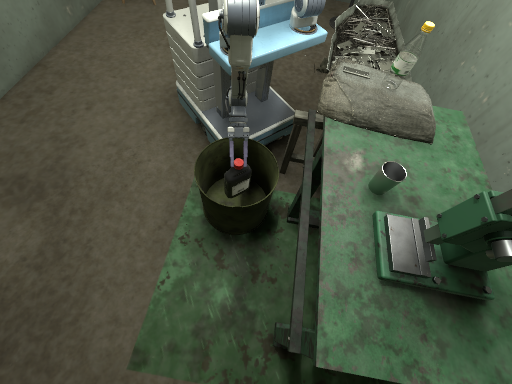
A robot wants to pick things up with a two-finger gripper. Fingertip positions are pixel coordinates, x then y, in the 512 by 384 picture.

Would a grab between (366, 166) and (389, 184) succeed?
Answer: No

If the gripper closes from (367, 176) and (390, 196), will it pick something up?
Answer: No

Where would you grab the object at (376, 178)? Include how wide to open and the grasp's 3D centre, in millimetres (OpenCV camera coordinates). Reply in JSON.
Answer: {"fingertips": [[371, 172], [395, 191]], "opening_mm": 86, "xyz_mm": [387, -32, 718]}

